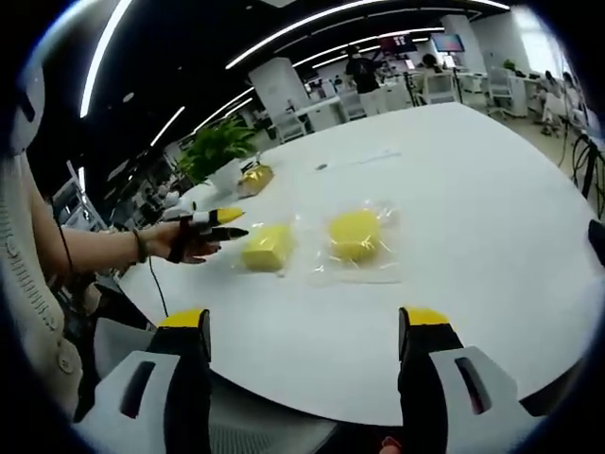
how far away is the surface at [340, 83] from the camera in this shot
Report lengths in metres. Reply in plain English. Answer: From the viewpoint of this photo, the surface at [340, 83] is 4.367 metres away.
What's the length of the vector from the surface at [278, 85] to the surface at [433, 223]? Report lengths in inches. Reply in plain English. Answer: distance from the surface at [278, 85] to the surface at [433, 223] is roughly 216.8 inches
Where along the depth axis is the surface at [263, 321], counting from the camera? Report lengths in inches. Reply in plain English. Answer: The z-distance from the camera to the surface at [263, 321] is 10.5 inches.
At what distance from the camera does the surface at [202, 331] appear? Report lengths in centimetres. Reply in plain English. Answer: The distance from the camera to the surface at [202, 331] is 7.9 centimetres.
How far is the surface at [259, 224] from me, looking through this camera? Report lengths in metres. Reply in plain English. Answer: Measured from the camera, the surface at [259, 224] is 0.507 metres away.
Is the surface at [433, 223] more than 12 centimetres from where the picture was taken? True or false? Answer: true
